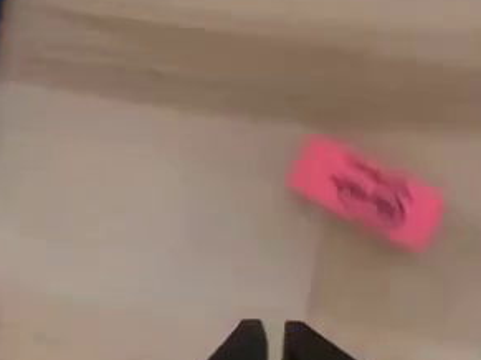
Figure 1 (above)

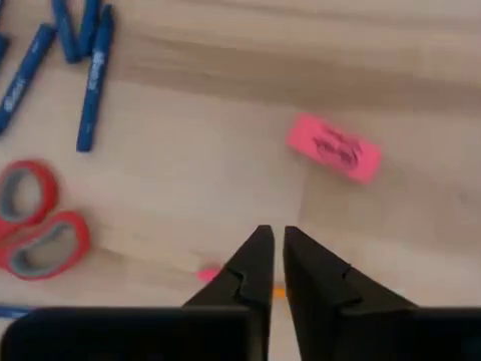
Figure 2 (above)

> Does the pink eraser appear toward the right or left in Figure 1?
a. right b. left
a
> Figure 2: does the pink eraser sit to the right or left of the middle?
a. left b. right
b
